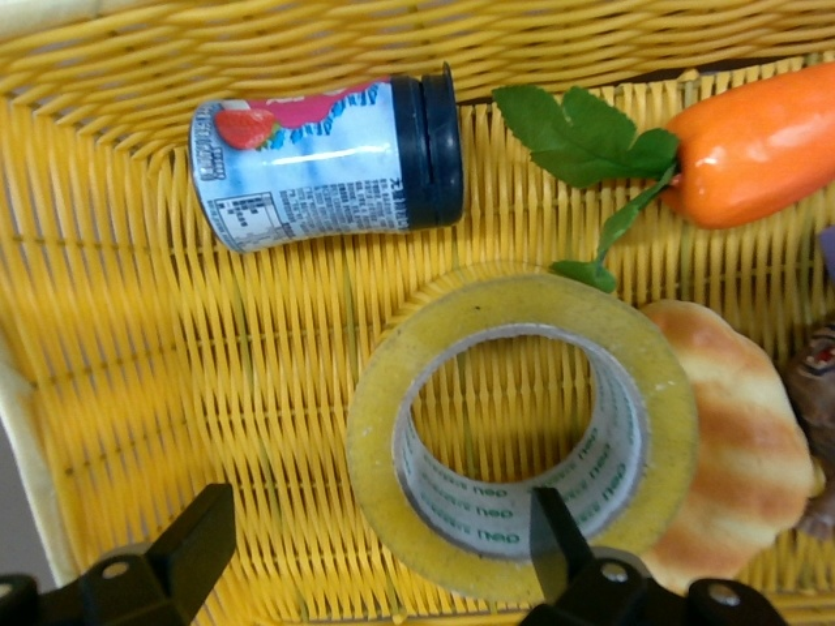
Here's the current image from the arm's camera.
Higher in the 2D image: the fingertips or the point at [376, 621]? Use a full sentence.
In the 2D image, the fingertips appear higher than the point at [376, 621].

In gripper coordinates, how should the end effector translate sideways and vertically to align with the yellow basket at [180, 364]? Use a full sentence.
The in-plane displacement from the gripper axis to the yellow basket at [180, 364] amounts to 3.5 in to the left and 1.3 in up.

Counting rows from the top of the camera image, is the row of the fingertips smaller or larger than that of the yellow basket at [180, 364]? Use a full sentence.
The row number is larger for the fingertips.

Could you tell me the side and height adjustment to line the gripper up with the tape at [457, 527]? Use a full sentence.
To center the tape on the tool axis, the gripper moves 0.9 in to the right and 0.6 in down.

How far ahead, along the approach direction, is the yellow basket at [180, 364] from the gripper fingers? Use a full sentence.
Counting only the direction the gripper points, the yellow basket is ahead of the jaw tips by 2.0 in.

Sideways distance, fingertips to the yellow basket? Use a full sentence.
Laterally, the yellow basket lies away from the gripper tips by 3.5 in to the left.

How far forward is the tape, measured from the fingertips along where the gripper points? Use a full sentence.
For the fingertips to be even with the tape, the arm must advance 0.4 in.

